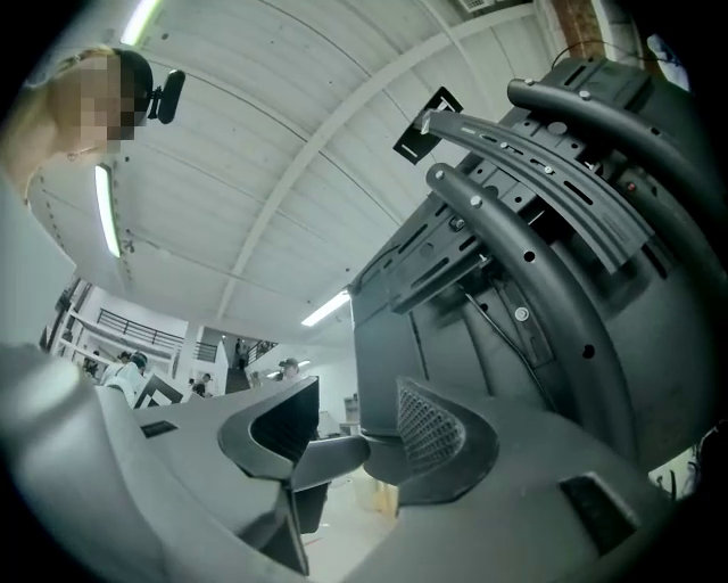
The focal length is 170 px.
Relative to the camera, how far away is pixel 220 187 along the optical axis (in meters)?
1.213

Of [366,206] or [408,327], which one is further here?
[366,206]

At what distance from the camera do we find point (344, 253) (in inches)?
87.53

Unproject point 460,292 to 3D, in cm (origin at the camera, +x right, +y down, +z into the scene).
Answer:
(18.0, -0.3, 28.8)

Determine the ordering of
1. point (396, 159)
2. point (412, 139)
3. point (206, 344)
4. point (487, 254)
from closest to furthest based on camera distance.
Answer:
1. point (487, 254)
2. point (412, 139)
3. point (396, 159)
4. point (206, 344)

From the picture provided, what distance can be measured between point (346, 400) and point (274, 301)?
3.066 m

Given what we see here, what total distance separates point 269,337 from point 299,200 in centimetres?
322.2

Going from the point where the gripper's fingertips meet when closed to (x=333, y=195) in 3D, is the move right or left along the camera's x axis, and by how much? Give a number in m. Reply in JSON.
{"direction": "left", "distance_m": 0.258}

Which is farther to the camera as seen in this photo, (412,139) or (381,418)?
(412,139)

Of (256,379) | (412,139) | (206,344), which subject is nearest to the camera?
(412,139)

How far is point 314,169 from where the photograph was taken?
51.86 inches

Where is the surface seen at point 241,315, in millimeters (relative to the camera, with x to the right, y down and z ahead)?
(-2310, 436, 2962)

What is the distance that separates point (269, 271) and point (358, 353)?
7.062ft

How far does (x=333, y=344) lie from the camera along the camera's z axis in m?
4.560

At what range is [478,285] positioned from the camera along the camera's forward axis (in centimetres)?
24.4

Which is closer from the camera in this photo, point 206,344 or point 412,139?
point 412,139

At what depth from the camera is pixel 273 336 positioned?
371.3 cm

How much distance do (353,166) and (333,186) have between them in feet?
0.843

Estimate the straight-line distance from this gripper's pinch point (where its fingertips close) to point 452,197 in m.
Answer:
0.252

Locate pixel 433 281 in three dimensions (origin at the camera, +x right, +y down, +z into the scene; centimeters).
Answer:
(11.8, -1.9, 26.5)

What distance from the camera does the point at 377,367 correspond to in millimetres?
450

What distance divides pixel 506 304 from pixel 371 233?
198.6 cm

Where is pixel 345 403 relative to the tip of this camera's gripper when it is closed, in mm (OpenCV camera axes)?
(-387, 2769, 3880)

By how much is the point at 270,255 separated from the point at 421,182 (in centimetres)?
195.3

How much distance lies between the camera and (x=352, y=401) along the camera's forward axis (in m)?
3.889

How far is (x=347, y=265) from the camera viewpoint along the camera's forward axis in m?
2.415

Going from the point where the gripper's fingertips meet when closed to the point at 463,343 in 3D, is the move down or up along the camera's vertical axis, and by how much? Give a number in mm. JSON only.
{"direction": "down", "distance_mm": 34}
